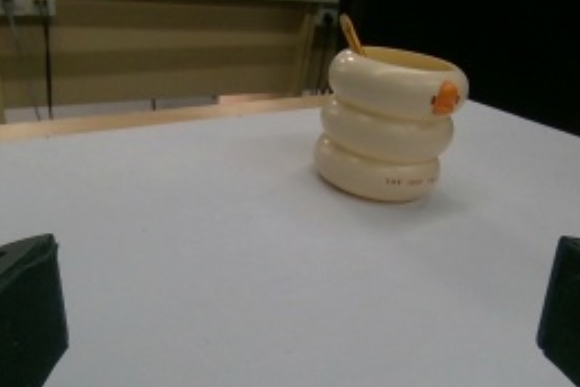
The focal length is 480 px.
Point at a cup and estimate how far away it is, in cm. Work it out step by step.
Location: (398, 87)
Edge pixels: (321, 111), (452, 137)
Span in the image = sqrt((452 - 321)^2 + (137 - 111)^2) = 134 px
Real span: about 9.9 cm
Distance = focal length * real span / span in the image = 480 * 9.9 / 134 = 35.5 cm
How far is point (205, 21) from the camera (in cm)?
163.8
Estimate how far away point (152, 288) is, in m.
0.253
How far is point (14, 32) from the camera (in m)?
1.371
